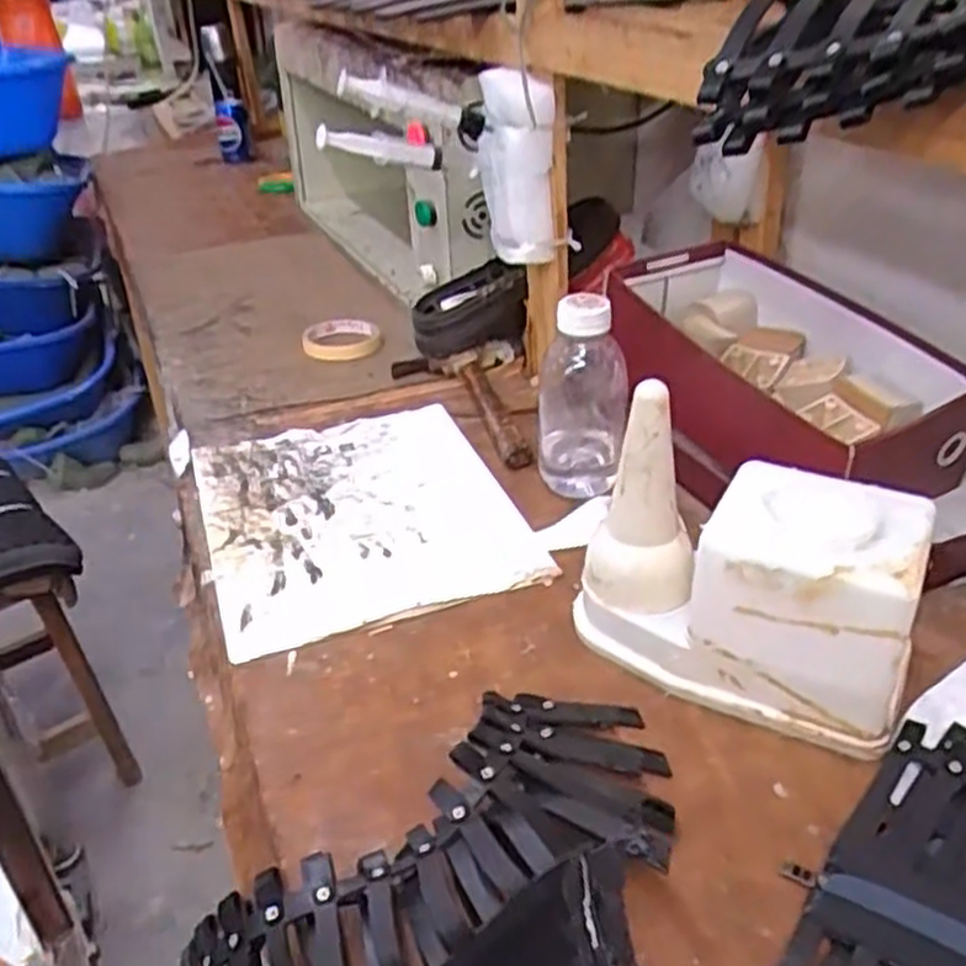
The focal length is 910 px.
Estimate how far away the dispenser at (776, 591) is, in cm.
54.1
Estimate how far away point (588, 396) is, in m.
0.70
